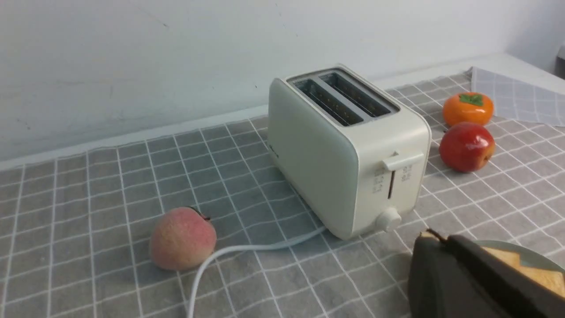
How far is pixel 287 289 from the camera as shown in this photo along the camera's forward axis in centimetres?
47.5

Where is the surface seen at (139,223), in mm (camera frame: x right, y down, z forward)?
(-196, 80, 537)

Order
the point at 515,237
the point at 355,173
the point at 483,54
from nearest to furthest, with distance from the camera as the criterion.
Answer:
1. the point at 355,173
2. the point at 515,237
3. the point at 483,54

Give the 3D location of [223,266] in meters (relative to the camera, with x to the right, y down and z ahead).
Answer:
(-0.077, 0.127, 0.493)

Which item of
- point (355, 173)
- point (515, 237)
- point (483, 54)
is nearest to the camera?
point (355, 173)

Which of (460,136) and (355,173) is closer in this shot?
(355,173)

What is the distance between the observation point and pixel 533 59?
1.09m

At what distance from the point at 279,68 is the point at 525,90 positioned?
1.822 ft

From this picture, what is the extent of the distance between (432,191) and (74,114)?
0.61 meters

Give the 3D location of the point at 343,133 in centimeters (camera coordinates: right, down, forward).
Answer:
(6.5, -3.4, 44.7)

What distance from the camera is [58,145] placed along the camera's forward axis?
69.3 cm

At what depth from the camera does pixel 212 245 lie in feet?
1.56

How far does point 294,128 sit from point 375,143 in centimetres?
11.9

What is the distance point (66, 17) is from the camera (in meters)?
0.59

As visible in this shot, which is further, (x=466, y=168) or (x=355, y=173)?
(x=466, y=168)

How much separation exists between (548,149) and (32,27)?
35.31 inches

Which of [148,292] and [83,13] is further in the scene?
[83,13]

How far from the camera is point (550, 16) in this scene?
3.325 ft

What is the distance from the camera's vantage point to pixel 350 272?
505 millimetres

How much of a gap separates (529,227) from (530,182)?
11.9 cm

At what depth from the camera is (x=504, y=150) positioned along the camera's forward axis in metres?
0.74

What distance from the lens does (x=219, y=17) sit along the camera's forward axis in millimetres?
680

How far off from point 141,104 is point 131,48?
0.10m
